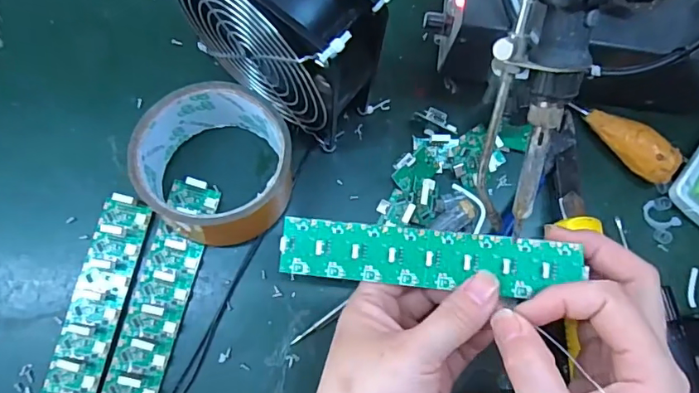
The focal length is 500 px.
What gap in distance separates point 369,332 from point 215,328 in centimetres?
11.4

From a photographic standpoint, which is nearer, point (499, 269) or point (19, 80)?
point (499, 269)

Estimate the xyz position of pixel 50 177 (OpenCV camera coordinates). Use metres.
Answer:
(-0.192, -0.012, 0.323)

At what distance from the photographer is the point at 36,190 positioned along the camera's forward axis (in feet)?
1.05

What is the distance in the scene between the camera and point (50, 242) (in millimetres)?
316

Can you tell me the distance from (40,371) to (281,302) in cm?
14.7

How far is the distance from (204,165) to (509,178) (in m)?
0.20

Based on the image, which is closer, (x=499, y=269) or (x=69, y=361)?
(x=499, y=269)

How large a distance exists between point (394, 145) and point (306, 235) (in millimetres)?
102

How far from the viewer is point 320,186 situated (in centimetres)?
33.4

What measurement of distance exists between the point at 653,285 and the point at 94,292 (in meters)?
0.31

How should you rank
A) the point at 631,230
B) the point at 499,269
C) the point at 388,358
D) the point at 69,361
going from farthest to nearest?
1. the point at 631,230
2. the point at 69,361
3. the point at 499,269
4. the point at 388,358

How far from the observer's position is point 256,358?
0.31 metres

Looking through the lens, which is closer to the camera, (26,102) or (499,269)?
(499,269)

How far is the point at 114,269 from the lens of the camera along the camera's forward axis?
30.9cm

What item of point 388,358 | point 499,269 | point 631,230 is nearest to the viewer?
point 388,358

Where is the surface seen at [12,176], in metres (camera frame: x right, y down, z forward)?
(-0.215, -0.013, 0.321)

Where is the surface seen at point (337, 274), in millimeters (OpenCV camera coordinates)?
(-7, 42, 272)

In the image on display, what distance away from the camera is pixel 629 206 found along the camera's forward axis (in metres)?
0.34

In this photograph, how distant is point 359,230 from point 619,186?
7.47 inches

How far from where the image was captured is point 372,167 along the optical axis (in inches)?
13.32

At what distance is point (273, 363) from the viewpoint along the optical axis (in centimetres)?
30.5

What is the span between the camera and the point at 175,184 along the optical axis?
32.3 cm
